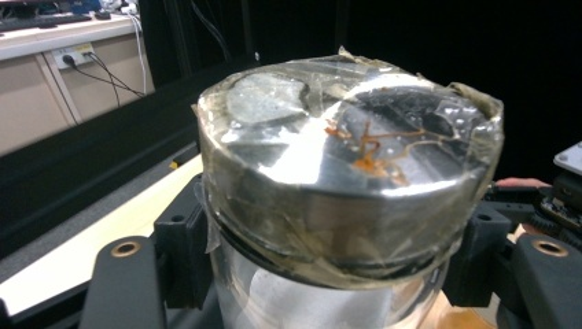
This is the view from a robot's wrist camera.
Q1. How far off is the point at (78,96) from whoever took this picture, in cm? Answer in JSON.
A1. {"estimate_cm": 143.7}

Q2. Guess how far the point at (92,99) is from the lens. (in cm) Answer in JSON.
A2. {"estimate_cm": 149.9}

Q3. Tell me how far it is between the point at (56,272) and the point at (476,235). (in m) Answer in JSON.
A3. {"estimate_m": 0.507}

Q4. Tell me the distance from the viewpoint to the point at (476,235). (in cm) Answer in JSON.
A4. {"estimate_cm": 7.2}

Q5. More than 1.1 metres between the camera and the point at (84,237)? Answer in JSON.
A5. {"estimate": false}

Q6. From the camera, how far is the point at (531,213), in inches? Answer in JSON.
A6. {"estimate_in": 11.0}

